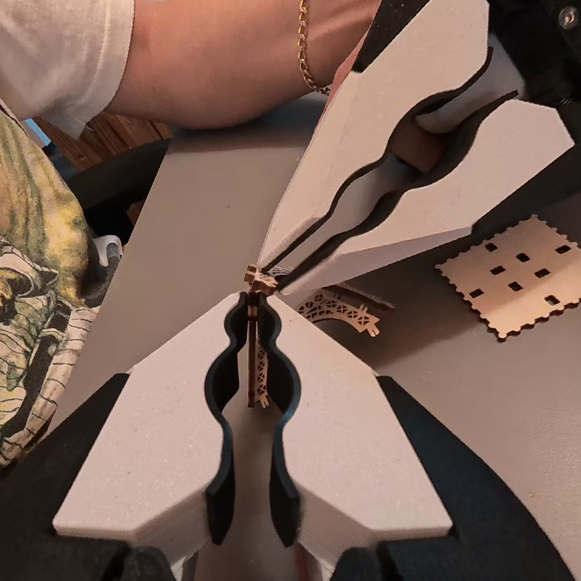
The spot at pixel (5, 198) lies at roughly 30.3cm from the camera.
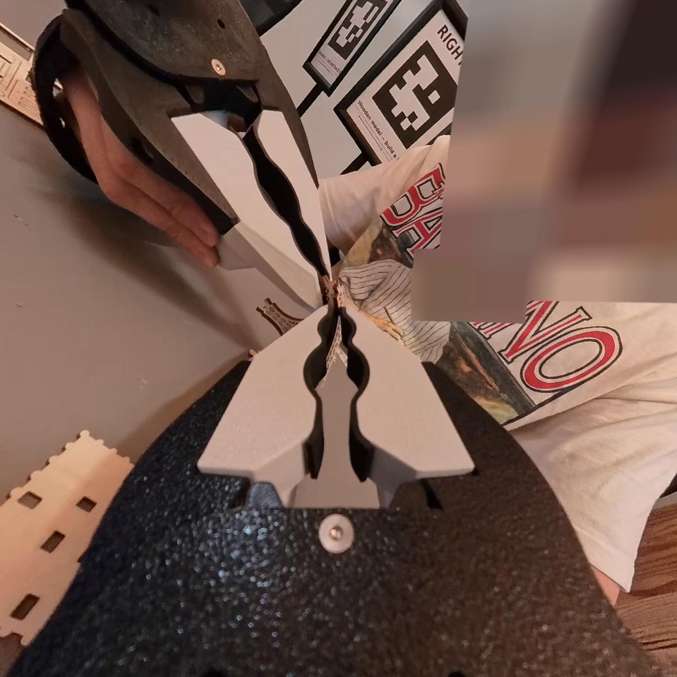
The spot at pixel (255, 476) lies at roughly 6.3cm from the camera.
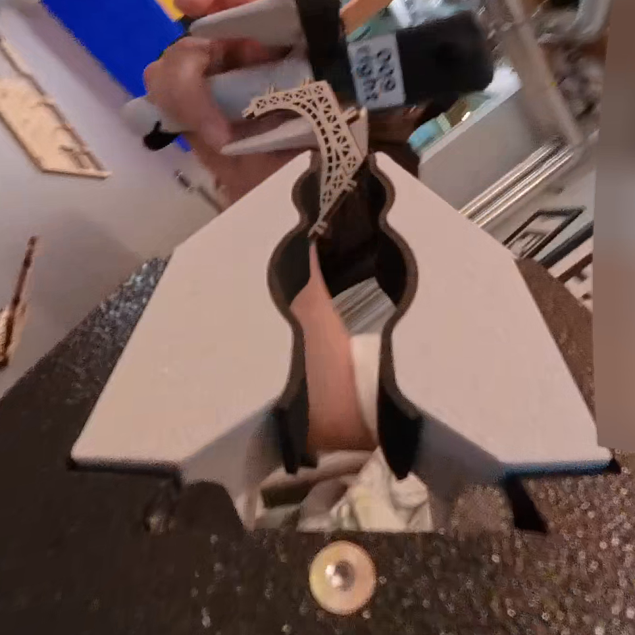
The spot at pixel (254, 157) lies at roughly 27.0cm from the camera.
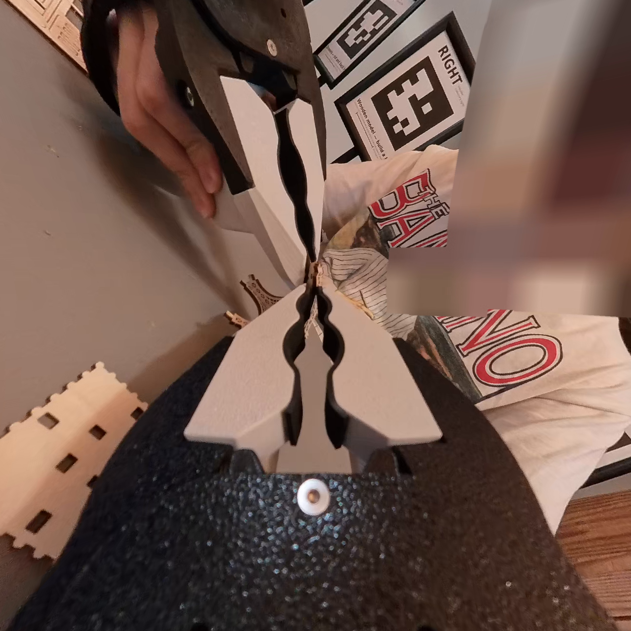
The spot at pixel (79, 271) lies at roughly 10.9cm from the camera.
